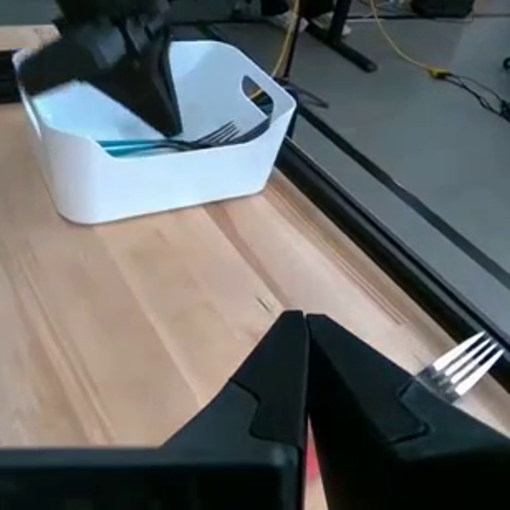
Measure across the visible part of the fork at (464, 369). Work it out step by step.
Physical span ≈ 2.7 cm
Opposite edges: (449, 349), (476, 383)
Span in the image = √((476 - 449)² + (383 - 349)²) = 43 px
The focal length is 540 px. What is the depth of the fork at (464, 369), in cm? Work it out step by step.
Depth = focal length · physical span / span in the image = 540 · 2.7 / 43 = 33.9 cm
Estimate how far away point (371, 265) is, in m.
0.42
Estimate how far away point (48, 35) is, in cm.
64.2
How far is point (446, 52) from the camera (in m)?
3.60
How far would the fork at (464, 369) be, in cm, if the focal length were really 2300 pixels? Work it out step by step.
Depth = focal length · physical span / span in the image = 2300 · 2.7 / 43 = 144.4 cm
